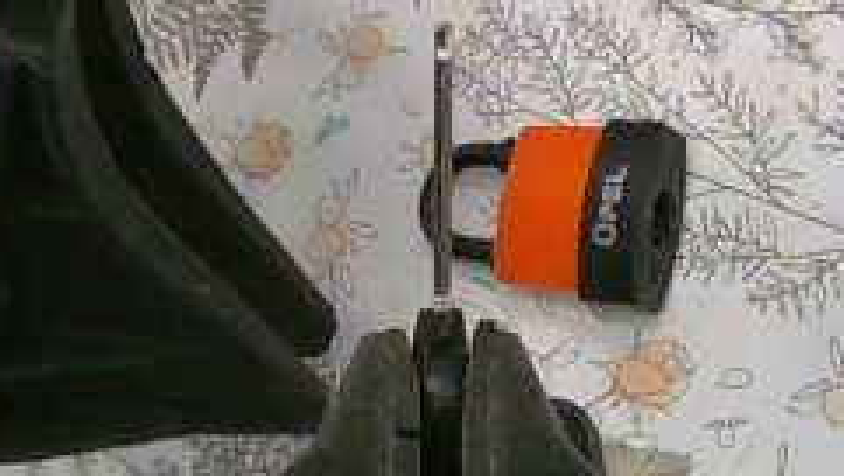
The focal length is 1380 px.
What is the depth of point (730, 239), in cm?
34.0
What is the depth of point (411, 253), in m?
0.379
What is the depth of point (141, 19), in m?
0.449
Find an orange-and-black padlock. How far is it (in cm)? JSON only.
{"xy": [590, 211], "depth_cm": 33.1}
